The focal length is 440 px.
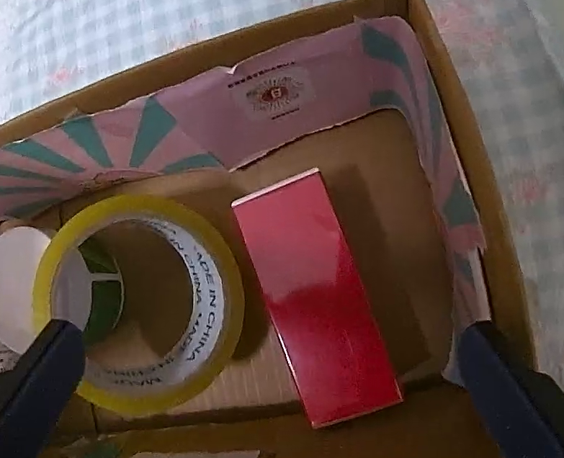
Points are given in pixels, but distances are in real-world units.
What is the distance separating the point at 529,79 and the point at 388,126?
0.273ft

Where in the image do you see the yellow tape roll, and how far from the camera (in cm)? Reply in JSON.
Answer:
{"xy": [141, 310], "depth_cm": 23.8}

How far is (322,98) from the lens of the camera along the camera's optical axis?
0.180 m

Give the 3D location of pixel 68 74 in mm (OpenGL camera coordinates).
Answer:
(-146, 104, -263)

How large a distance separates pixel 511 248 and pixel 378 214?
10.2cm

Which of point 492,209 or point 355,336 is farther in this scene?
point 355,336

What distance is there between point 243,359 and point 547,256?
0.164m

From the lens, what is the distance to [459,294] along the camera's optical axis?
16.9 centimetres

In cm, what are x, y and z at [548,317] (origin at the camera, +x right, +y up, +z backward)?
(13.4, -4.6, -19.0)

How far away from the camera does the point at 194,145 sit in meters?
0.189

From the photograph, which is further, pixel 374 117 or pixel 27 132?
pixel 374 117

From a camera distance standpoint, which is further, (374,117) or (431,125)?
(374,117)

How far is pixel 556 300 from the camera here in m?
0.189

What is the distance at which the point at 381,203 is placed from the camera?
0.687 feet

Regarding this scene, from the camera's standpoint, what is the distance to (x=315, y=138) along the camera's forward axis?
215mm

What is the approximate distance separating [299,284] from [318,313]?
0.014 meters

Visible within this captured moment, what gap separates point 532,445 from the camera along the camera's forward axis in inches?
2.76

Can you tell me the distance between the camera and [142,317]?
0.779 ft
